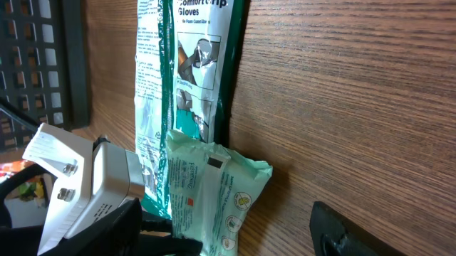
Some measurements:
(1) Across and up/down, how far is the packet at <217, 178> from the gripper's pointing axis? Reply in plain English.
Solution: Go 0.5 cm left and 2.2 cm down.
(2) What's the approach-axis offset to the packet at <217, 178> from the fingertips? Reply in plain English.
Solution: About 5.2 cm, forward only.
